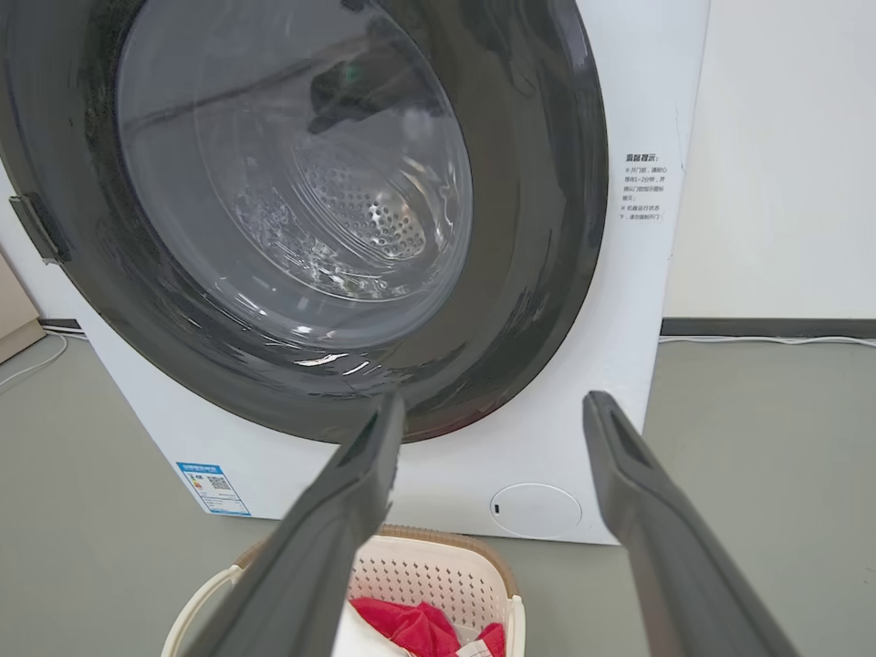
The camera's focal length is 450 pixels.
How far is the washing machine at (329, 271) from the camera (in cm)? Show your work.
True size ~ 55.4 cm
Edge pixels: (63, 271), (666, 271)
Size in pixels = 666 - 63 = 603 px
Depth = focal length * true size / size in pixels = 450 * 55.4 / 603 = 41.3 cm
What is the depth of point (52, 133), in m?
0.341
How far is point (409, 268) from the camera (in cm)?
41.6
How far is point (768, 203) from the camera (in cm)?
87.3
